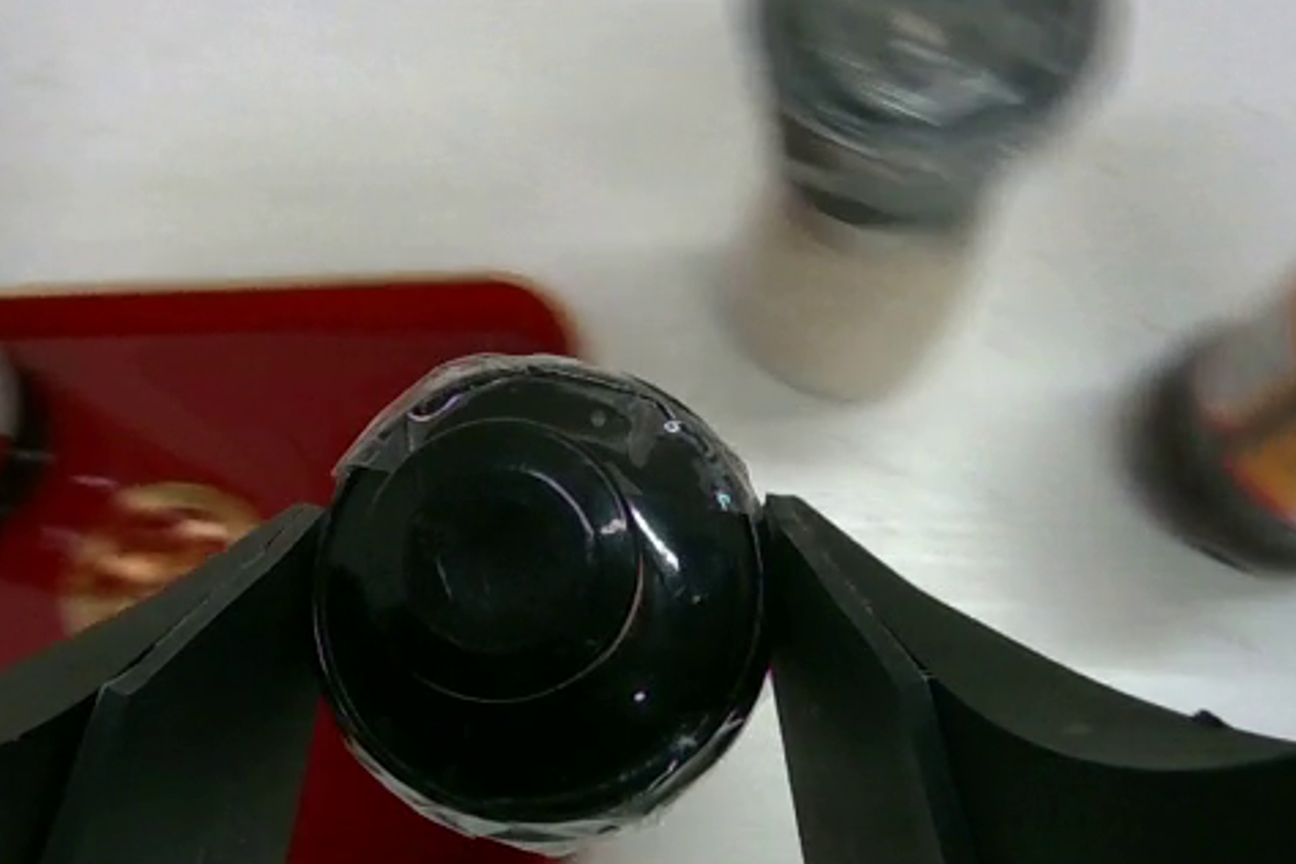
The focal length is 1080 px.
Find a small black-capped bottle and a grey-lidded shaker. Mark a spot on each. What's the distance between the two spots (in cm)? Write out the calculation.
Small black-capped bottle: at (537, 583), depth ≈ 11.5 cm
Grey-lidded shaker: at (906, 105), depth ≈ 17.6 cm
Difference across the image ≈ 8.9 cm
Depth difference = 17.6 − 11.5 = 6.1 cm
Total distance = √(difference across the image² + depth difference²) = √(8.9² + 6.1²) = 10.8 cm
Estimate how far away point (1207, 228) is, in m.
0.30
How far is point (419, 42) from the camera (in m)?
0.34
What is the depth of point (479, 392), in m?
0.13
